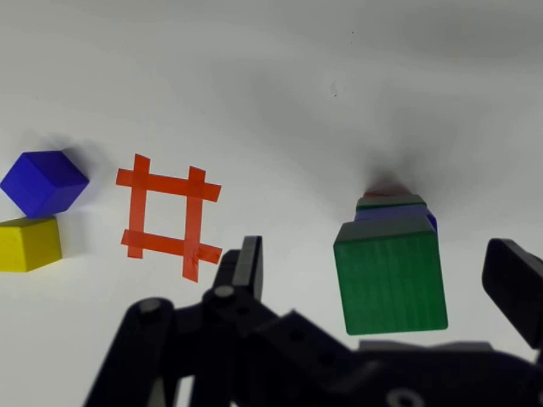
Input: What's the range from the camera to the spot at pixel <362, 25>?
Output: 369 mm
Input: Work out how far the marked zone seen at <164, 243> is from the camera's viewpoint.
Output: 454 mm
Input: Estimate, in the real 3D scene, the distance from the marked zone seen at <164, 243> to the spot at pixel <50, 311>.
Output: 181 mm
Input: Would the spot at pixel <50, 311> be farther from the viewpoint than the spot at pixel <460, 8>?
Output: yes
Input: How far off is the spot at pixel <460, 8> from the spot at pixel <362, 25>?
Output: 84 mm
